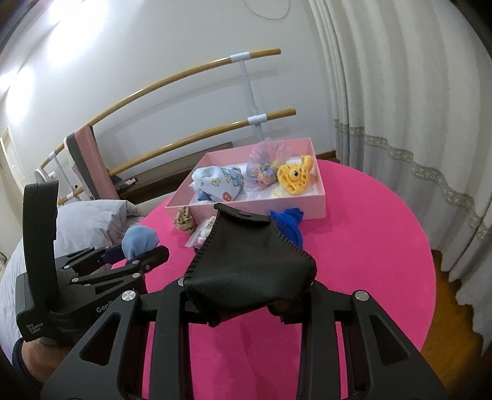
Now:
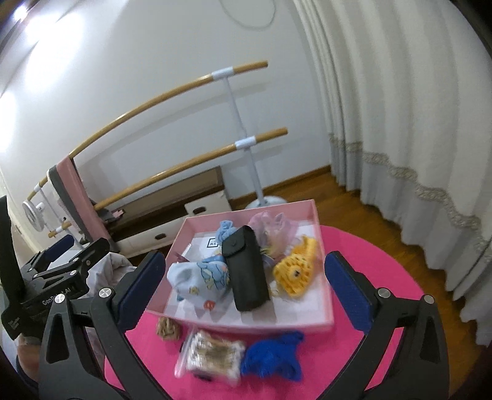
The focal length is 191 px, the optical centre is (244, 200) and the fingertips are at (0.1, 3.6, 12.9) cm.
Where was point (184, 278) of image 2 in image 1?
[208, 173]
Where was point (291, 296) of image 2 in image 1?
[291, 194]
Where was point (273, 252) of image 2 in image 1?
[275, 164]
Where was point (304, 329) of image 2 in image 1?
[303, 207]
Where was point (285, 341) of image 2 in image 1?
[288, 212]
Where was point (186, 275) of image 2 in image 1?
[209, 171]
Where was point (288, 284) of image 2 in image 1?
[289, 183]
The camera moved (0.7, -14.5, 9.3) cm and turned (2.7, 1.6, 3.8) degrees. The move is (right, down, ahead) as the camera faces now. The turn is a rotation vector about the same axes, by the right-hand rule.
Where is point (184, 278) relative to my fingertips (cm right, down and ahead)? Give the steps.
In image 1: (208, 173)
Lens distortion: too large to triangulate
Depth by eye ≈ 25.7 cm
Right of the camera ≈ -8.8 cm
Down from the camera ≈ 11.6 cm
Offset = (right, down, depth) - fingertips = (-8.8, 11.6, 25.7) - (0.1, 3.6, 12.9) = (-8.9, 8.0, 12.8) cm
Would the fingertips close on that exact spot? no
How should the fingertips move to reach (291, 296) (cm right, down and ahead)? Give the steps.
In image 1: (291, 194)
Lens distortion: too large to triangulate
Depth by eye ≈ 25.9 cm
Right of the camera ≈ 7.2 cm
Down from the camera ≈ 14.6 cm
Offset = (right, down, depth) - fingertips = (7.2, 14.6, 25.9) - (0.1, 3.6, 12.9) = (7.1, 11.0, 13.0) cm
Would the fingertips close on that exact spot? no
